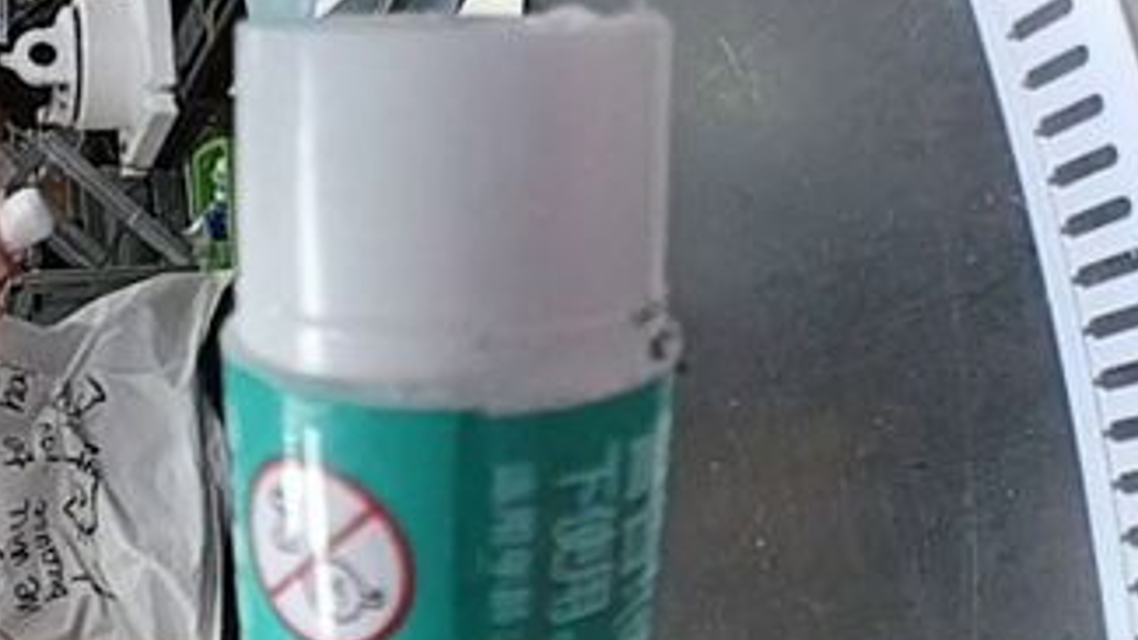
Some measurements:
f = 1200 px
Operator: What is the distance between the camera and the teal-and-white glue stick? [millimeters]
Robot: 50
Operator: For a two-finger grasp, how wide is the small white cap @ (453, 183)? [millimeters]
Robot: 20
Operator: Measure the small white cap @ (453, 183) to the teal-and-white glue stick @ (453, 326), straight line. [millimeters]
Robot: 6
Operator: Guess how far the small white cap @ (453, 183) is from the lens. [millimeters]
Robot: 49
